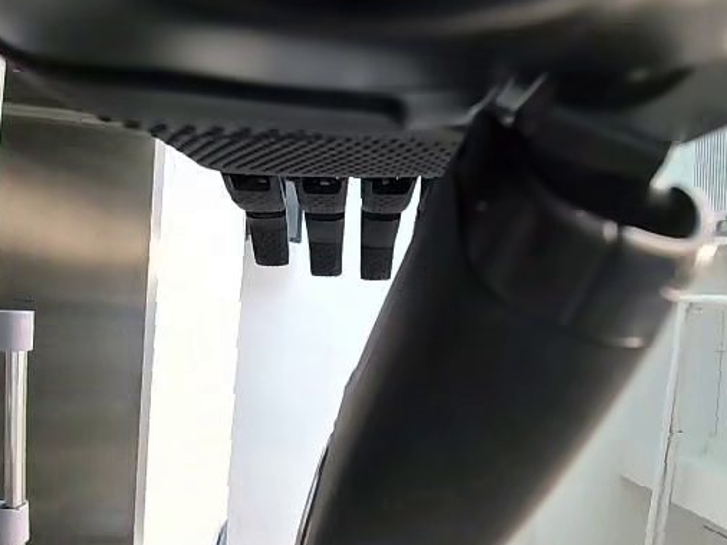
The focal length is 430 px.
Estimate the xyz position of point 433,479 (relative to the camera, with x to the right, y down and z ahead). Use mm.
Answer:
(10, 31, 62)

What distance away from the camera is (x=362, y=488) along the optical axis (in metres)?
0.066

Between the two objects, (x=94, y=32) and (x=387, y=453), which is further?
(x=387, y=453)

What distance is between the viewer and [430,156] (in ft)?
0.252

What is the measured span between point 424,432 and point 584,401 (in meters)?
0.021

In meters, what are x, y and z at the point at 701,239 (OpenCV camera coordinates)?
(0.038, -0.004, 0.049)

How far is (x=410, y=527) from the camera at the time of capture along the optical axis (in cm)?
6.6

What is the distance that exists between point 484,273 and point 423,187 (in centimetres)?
8.5

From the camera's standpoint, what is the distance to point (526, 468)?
0.059m

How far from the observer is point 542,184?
4.7cm

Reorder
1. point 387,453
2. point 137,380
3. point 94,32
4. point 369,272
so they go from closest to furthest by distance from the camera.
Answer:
1. point 94,32
2. point 387,453
3. point 369,272
4. point 137,380

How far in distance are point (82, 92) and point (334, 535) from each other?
7.5 centimetres

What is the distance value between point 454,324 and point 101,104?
4.9 cm

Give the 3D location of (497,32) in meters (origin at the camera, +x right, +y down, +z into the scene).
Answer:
(0.012, -0.022, 0.041)

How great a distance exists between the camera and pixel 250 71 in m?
0.045

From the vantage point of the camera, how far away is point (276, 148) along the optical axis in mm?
76

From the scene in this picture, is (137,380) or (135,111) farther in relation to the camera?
(137,380)

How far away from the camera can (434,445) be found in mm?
60

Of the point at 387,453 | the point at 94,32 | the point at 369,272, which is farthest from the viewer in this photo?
the point at 369,272

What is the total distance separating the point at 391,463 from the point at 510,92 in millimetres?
51

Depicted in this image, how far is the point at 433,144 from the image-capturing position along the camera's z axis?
71mm

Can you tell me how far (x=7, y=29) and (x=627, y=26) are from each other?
5.8 centimetres

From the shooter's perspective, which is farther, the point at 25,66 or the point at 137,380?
the point at 137,380
